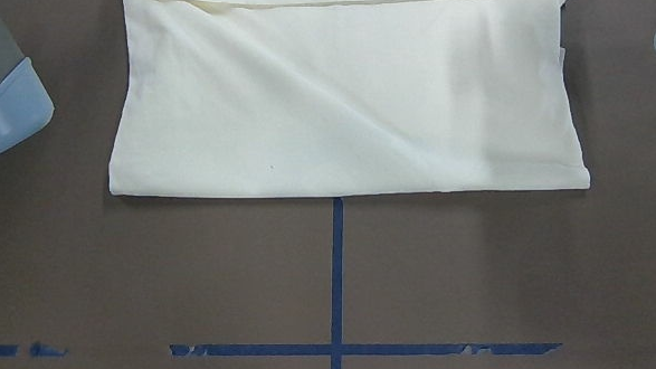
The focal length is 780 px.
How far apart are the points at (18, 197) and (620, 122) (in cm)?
63.9
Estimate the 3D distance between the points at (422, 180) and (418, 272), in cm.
9.2
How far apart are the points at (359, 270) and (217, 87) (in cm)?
23.9
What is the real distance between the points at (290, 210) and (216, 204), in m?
0.08
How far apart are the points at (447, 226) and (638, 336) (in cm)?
21.2
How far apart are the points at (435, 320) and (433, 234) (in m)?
0.08
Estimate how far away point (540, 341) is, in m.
0.76
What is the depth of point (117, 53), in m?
0.86
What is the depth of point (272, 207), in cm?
80.2
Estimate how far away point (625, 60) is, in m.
0.86
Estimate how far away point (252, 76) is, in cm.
82.9
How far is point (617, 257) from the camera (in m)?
0.79
